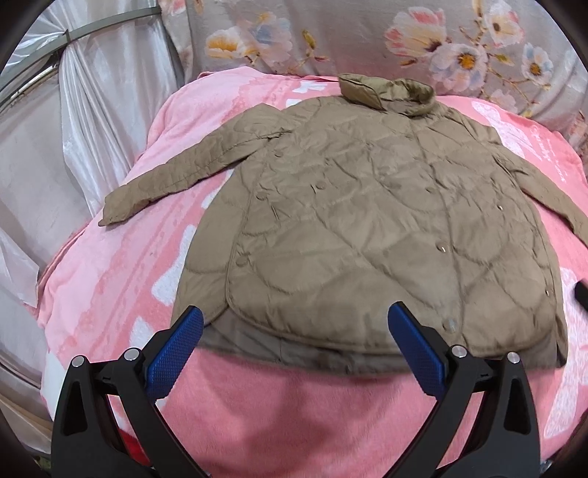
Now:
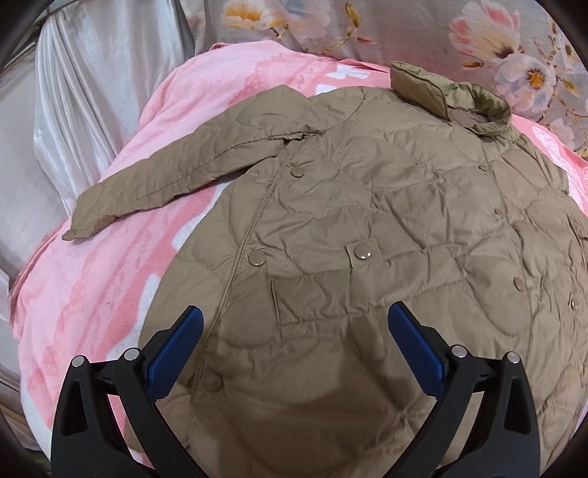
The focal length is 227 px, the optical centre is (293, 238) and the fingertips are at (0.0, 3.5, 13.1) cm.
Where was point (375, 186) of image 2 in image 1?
[326, 154]
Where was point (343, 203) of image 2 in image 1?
[307, 165]
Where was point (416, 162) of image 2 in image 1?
[355, 139]
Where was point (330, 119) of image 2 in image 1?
[296, 122]
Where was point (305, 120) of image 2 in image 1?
[280, 124]
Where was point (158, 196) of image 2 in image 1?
[184, 182]
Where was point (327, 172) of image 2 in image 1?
[297, 152]
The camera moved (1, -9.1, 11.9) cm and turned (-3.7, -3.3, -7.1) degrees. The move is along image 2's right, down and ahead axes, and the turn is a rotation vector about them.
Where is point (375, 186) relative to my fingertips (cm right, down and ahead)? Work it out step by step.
In image 1: (326, 154)
Lens distortion: too large to triangulate
Depth ≈ 19.3 cm
Right of the camera ≈ 7.4 cm
Down from the camera ≈ -4.8 cm
From the fingertips = (right, down, depth) - fingertips = (7.4, -4.8, 19.3) - (0.0, 3.5, 13.1) = (7.4, -8.3, 6.2) cm
Would the fingertips close on that exact spot? no
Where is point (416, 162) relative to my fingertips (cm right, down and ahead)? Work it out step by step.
In image 1: (355, 139)
Lens distortion: too large to triangulate
Depth ≈ 20.8 cm
Right of the camera ≈ 13.2 cm
Down from the camera ≈ -8.2 cm
From the fingertips = (right, down, depth) - fingertips = (13.2, -8.2, 20.8) - (0.0, 3.5, 13.1) = (13.2, -11.7, 7.7) cm
Would the fingertips close on that exact spot? no
